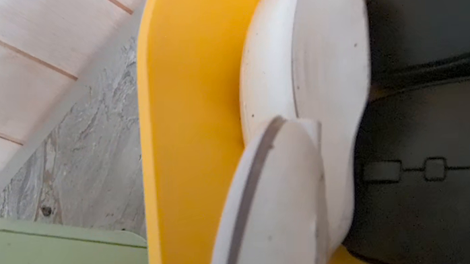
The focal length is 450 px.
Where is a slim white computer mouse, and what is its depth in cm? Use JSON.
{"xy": [307, 34], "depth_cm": 13.9}
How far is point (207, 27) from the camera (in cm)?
17.6
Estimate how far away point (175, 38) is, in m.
0.169
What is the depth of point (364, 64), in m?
0.141
